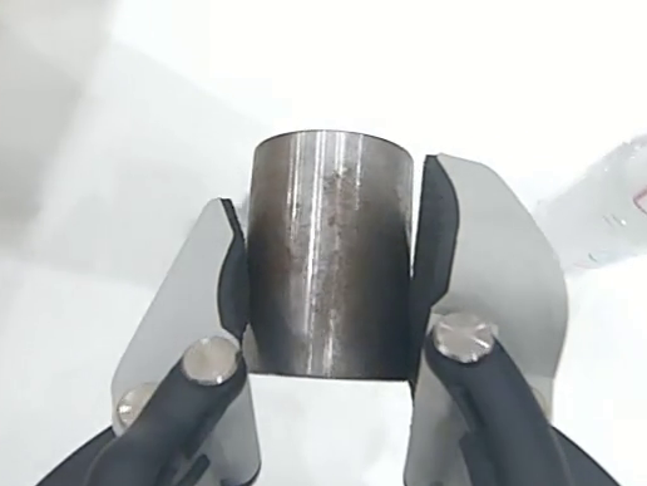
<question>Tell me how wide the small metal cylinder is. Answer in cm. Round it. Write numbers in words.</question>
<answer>three centimetres</answer>
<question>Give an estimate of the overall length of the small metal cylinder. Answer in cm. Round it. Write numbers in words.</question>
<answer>four centimetres</answer>
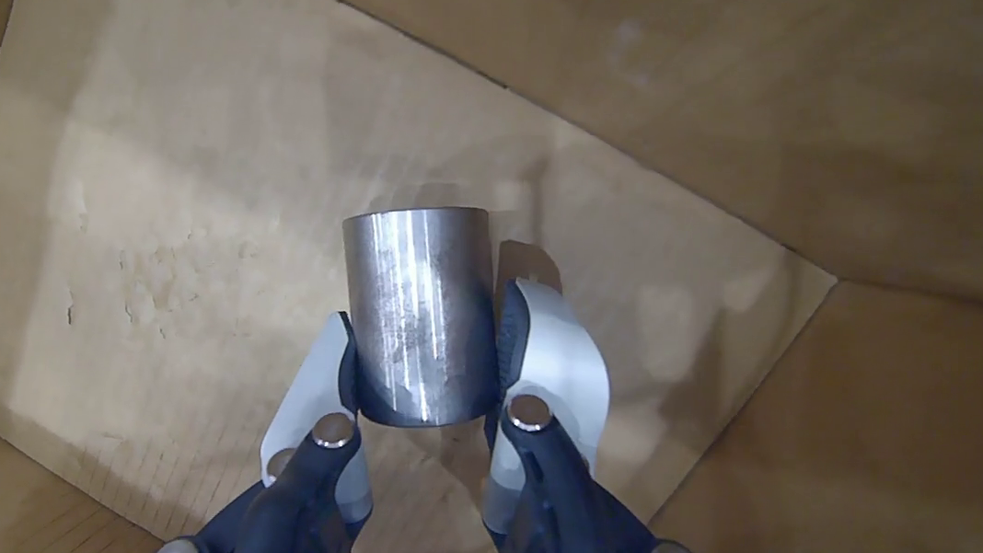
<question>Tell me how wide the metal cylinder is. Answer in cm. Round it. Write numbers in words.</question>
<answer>four centimetres</answer>
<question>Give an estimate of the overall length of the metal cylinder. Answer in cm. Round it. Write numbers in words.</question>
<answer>five centimetres</answer>
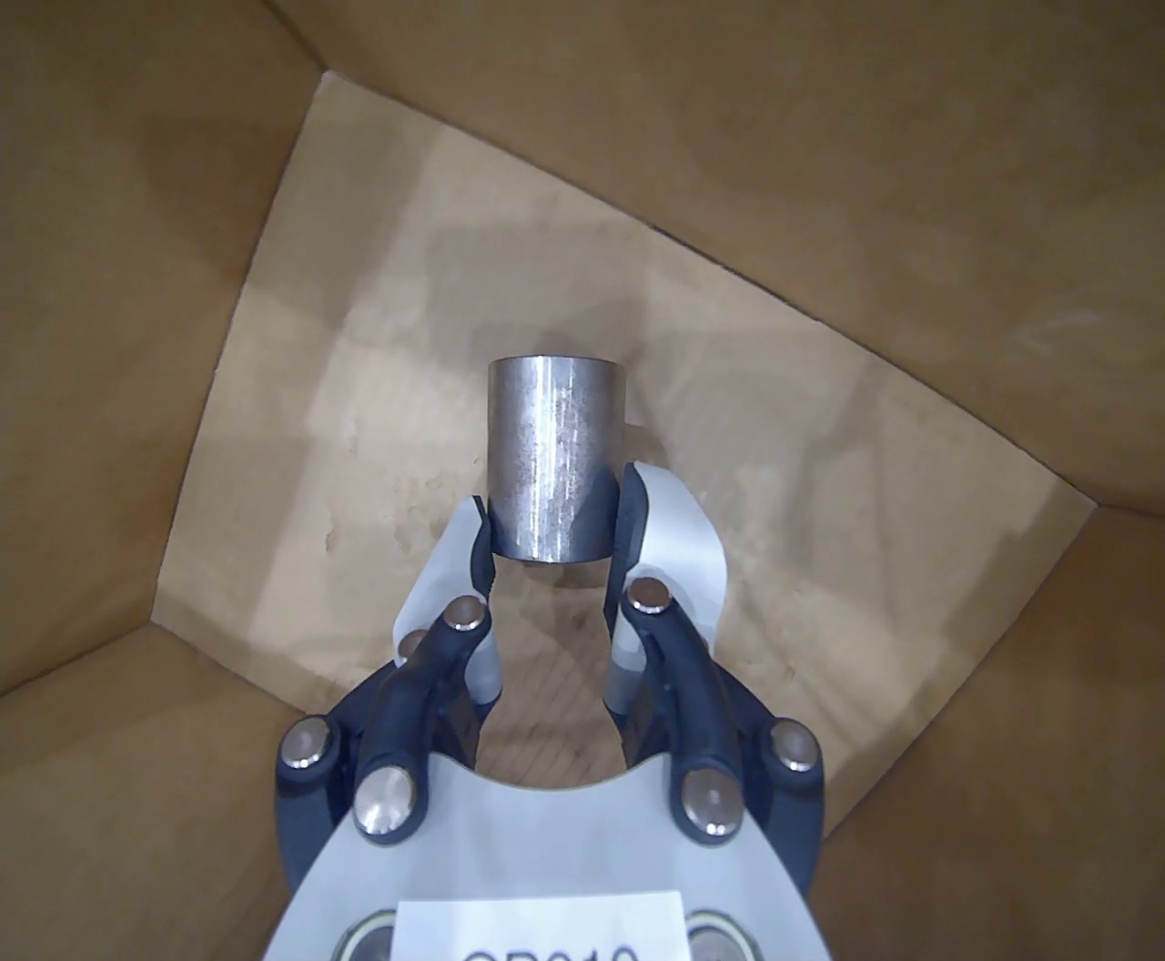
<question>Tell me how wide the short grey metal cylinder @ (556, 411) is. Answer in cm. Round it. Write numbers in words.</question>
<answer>three centimetres</answer>
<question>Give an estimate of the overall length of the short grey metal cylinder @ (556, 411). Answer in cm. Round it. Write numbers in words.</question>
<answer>five centimetres</answer>
